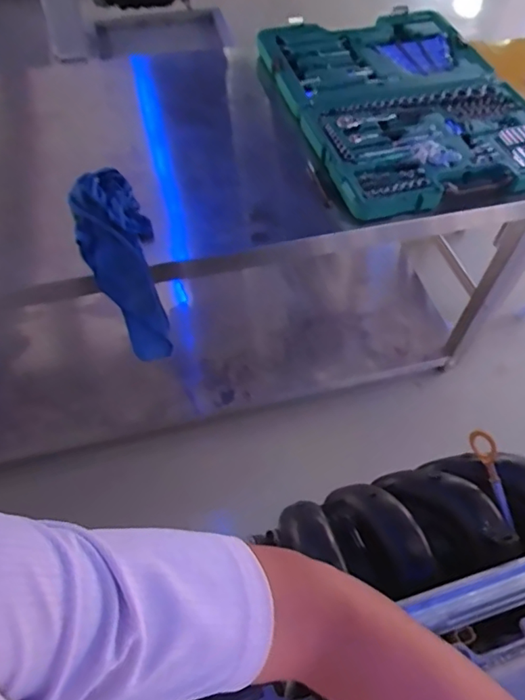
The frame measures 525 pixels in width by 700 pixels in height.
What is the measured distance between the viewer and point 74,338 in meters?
1.726

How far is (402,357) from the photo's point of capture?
5.780 ft

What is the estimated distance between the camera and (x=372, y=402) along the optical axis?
1.813 m

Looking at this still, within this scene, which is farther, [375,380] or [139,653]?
[375,380]

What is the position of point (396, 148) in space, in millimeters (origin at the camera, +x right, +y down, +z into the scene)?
(294, -442, 1169)

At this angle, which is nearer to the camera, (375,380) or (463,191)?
(463,191)

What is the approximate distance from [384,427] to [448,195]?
0.971 metres

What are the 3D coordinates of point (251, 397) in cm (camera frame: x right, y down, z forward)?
(-3.4, 14.4, 161.0)

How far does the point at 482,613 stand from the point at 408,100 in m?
1.175

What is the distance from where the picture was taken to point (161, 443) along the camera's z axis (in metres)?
1.616

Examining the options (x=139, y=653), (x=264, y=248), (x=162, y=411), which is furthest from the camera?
(x=162, y=411)

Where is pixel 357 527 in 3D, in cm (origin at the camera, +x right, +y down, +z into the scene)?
(9.6, 17.9, 53.7)

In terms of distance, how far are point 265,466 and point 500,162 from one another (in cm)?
115.9

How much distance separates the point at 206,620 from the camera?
27.2 centimetres

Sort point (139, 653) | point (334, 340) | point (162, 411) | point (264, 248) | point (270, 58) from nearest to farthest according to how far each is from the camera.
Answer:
point (139, 653)
point (264, 248)
point (270, 58)
point (162, 411)
point (334, 340)

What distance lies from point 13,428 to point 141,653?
1475 mm

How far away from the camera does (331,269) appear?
2198mm

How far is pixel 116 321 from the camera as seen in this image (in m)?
1.737

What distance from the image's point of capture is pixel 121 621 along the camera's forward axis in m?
0.249

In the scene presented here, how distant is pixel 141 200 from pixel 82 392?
711mm

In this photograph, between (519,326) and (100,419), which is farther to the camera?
(519,326)

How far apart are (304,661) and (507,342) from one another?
5.776 ft

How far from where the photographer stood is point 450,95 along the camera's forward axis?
128.6 centimetres
